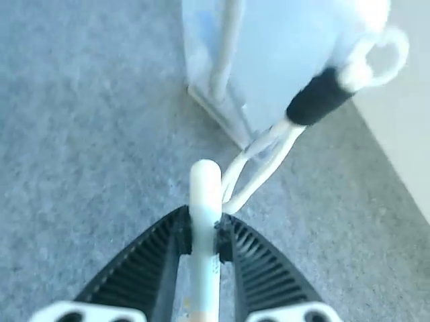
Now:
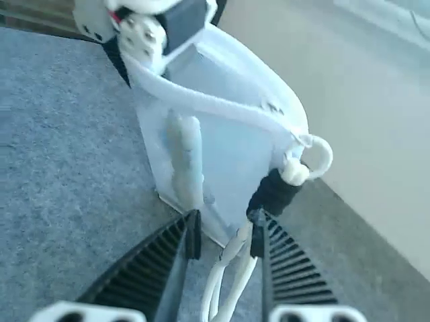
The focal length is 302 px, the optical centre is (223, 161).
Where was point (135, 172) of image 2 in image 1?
[167, 58]
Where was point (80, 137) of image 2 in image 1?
[113, 7]
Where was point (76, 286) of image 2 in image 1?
[102, 158]
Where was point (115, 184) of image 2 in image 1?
[146, 67]
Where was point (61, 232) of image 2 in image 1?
[90, 105]
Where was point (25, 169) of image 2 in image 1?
[56, 32]
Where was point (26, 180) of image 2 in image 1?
[57, 44]
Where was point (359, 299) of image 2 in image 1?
[357, 224]
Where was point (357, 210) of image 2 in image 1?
[381, 144]
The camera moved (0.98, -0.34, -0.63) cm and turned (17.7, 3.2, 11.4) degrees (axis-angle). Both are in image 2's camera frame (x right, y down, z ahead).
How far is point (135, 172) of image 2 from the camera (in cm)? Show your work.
In image 1: (167, 58)
Lens distortion: small
Corrected for the turn = (167, 58) rotated by (-17.7, -3.2, -11.4) degrees = (143, 168)
Shift in x = 143 - 135 = 8 px, too small to triangulate
Depth ≈ 34.5 cm
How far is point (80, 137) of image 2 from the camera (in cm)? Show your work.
In image 1: (113, 7)
Lens distortion: small
Corrected for the turn = (113, 7) rotated by (-17.7, -3.2, -11.4) degrees = (87, 133)
Shift in x = 87 - 80 = 7 px, too small to triangulate
Depth ≈ 35.3 cm
